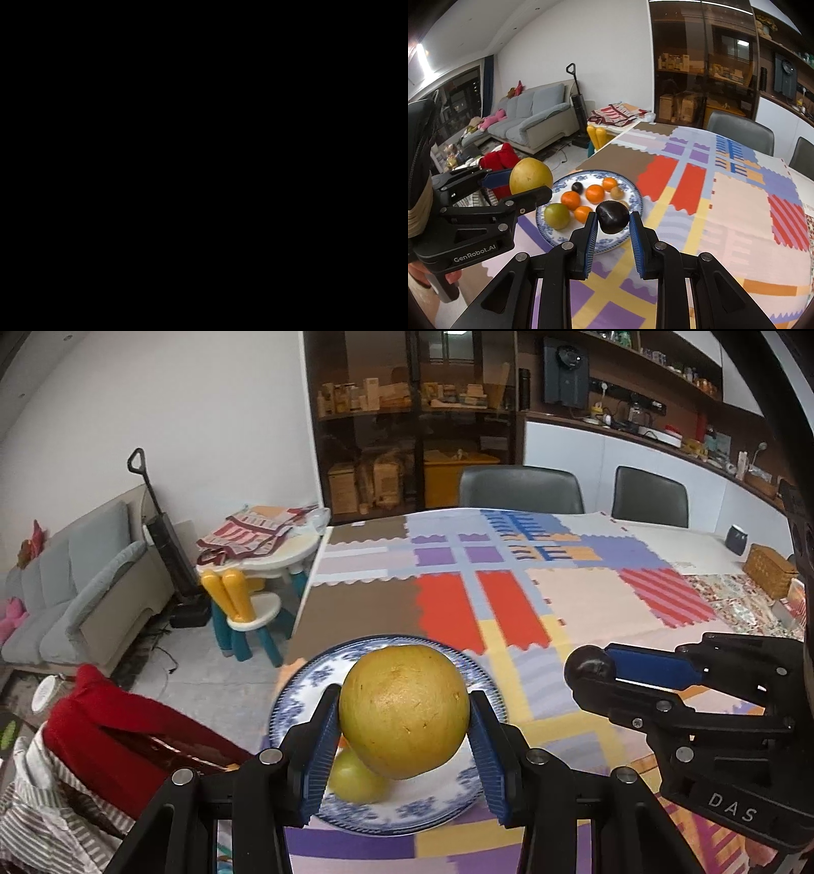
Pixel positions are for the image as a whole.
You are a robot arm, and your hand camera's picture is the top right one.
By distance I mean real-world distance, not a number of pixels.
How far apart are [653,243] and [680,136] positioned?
55.4cm

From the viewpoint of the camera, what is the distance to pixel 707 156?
0.429 meters

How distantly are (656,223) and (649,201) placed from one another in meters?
0.054

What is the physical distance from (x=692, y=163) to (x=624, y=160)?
197 millimetres

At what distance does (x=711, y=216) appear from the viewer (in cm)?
26.4

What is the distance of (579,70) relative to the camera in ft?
5.473

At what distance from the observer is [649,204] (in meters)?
0.308

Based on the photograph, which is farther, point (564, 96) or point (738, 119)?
point (564, 96)

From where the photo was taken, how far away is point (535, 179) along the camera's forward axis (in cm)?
13.7

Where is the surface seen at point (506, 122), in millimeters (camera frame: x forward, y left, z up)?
(2365, 2055, 1003)

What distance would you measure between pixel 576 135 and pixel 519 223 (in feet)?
6.886

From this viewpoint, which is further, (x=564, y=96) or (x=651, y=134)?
(x=564, y=96)

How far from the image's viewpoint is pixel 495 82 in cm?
276.6

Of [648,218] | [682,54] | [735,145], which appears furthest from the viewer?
[682,54]

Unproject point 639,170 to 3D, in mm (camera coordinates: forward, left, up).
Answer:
(400, -66, 11)

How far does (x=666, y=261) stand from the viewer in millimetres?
61

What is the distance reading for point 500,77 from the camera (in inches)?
109.30

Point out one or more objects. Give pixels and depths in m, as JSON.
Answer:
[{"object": "patchwork cloth", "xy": [738, 202], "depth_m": 0.276}, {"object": "small dark plum", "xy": [577, 187], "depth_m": 0.329}, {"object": "small brown fruit", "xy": [616, 193], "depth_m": 0.308}, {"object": "green apple", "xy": [556, 215], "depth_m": 0.247}]
